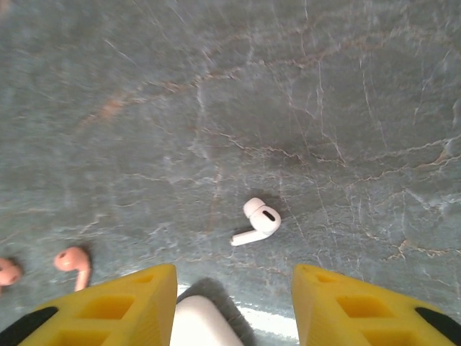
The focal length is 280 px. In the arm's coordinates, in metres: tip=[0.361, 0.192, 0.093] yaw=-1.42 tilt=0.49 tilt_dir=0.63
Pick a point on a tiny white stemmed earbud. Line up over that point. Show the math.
Tiny white stemmed earbud: at (257, 221)
Going straight down, the gripper lands at: (260, 233)
Gap right in the image ≈ -0.002 m
Gap up in the image ≈ 0.005 m
Image right, in the arm's axes = (cos(yaw), sin(yaw)) = (cos(-1.42), sin(-1.42)) = (0.150, -0.989)
Image up, in the arm's axes = (-sin(yaw), cos(yaw)) = (0.989, 0.150)
Move = gap right × image right + gap up × image up = -0.002 × (0.150, -0.989) + 0.005 × (0.989, 0.150) = (0.005, 0.003) m
Goal = tip + move = (0.361, 0.192) + (0.005, 0.003) = (0.366, 0.195) m
Distance to move = √(0.005² + 0.003²) = 0.006 m
Lined up before moving (within 0.02 m)? 0.006 < 0.02, so yes
